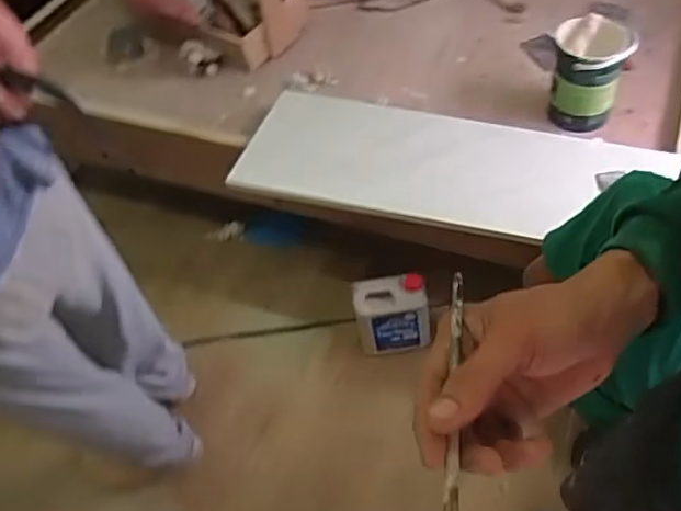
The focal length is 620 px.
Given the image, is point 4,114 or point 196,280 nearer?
point 4,114

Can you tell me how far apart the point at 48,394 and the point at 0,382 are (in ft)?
0.290

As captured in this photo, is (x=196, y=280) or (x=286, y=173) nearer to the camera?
(x=286, y=173)

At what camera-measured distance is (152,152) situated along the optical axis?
1823mm

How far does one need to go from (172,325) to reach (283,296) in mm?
298

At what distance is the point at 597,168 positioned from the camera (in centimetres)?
142.2

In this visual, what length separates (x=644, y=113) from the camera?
1588 mm

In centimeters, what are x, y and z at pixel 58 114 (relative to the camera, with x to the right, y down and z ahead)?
(-66.6, -33.3, 175.1)

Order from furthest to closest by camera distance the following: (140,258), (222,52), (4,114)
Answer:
1. (222,52)
2. (140,258)
3. (4,114)

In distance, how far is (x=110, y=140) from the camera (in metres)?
1.808

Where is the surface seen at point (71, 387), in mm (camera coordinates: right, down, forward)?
(-445, 232, 1157)

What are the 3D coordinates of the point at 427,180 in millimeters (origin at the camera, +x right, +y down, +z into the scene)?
(205, -170, 1441)

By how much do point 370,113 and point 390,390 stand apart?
72.6cm

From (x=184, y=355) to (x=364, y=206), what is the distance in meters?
0.610

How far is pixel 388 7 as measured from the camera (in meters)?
2.053

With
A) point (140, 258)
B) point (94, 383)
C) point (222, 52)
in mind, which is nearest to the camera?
point (94, 383)

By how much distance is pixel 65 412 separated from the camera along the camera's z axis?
1.198 m

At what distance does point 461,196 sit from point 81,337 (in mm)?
812

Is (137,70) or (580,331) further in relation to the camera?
(137,70)

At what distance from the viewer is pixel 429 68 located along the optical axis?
6.011 feet

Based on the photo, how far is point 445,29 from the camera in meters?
1.929

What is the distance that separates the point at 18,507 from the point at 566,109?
1662 mm

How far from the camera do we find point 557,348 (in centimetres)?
30.1
